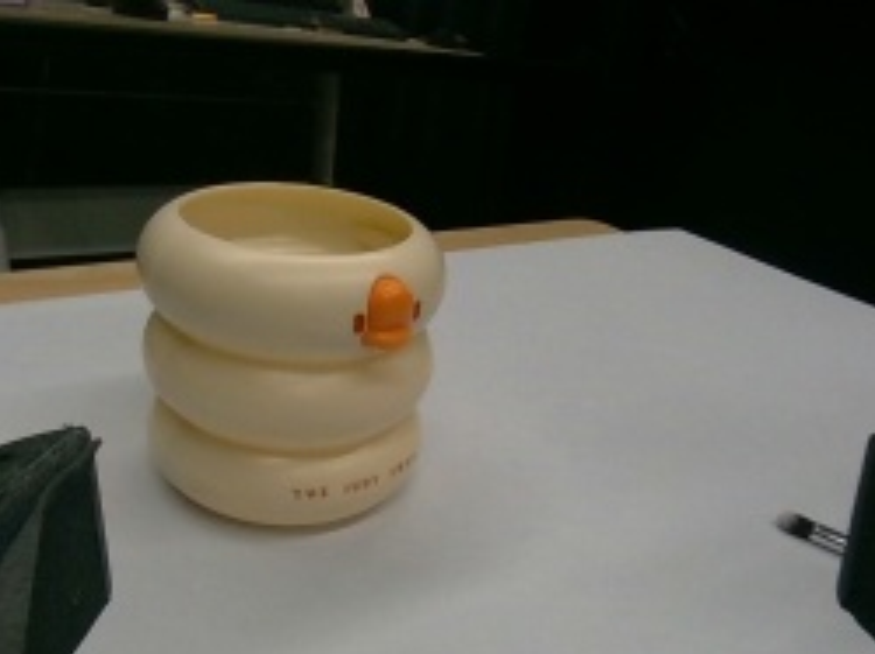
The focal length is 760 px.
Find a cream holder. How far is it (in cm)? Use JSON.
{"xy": [292, 271], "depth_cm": 22.0}
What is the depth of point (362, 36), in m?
1.41
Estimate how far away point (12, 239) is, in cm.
158.3
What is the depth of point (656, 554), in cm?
27.9
